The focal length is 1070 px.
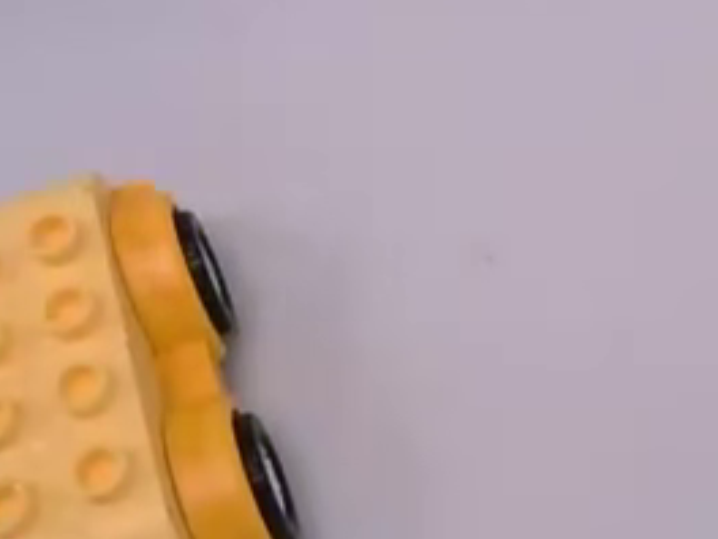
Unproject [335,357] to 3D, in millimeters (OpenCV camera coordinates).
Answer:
(-4, 19, 229)

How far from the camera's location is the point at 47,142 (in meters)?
0.268

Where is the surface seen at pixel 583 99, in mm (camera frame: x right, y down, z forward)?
(54, -41, 251)

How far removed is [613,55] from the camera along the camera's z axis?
10.08 inches

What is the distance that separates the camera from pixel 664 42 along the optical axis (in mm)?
256

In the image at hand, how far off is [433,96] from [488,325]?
62 millimetres

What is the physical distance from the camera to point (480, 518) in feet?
0.680

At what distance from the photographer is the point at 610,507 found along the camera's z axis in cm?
20.4

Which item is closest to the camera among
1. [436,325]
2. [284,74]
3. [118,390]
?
[118,390]

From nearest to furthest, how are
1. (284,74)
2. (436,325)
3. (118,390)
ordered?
(118,390) → (436,325) → (284,74)

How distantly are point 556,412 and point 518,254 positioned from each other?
1.49 inches

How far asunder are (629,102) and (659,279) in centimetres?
4.8

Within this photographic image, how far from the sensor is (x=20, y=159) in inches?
10.50

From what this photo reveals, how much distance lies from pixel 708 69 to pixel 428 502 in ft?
0.407

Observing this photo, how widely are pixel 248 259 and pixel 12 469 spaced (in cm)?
7.6

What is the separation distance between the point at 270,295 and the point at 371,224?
27 millimetres

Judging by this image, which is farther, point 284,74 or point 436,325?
point 284,74

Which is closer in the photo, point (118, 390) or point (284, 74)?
point (118, 390)

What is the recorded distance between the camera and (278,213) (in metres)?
0.249

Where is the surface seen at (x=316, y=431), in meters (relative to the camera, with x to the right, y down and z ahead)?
(-0.008, 0.033, 0.222)

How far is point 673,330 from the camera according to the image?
0.219 m

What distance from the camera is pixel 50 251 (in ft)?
0.664

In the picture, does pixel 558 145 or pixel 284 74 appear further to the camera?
pixel 284 74
